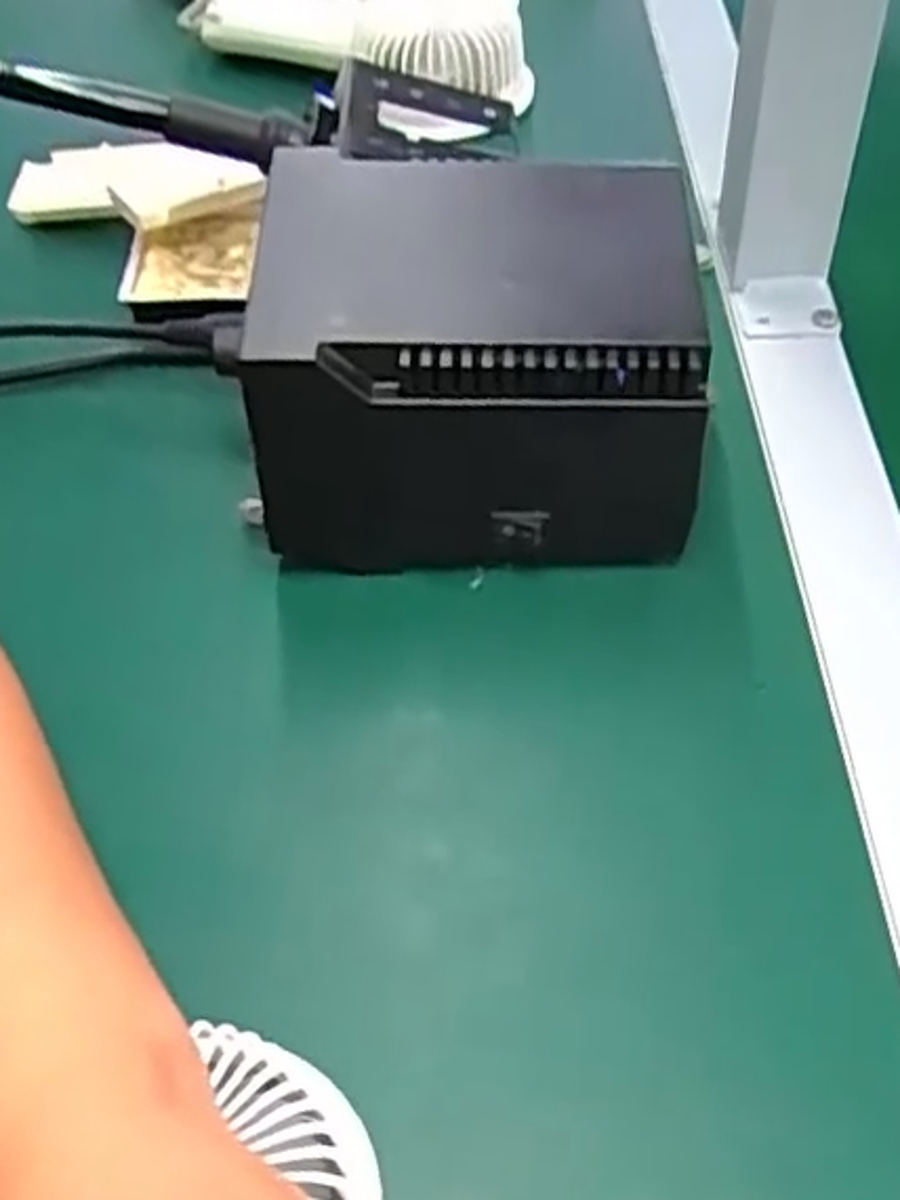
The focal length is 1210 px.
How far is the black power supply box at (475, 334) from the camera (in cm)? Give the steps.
Edge pixels: (239, 359), (711, 359)
Actual size ≈ 16.4 cm
Size in pixels = 711 − 239 = 472 px
Distance from the camera = focal length × actual size ÷ size in pixels = 1210 × 16.4 ÷ 472 = 42.0 cm
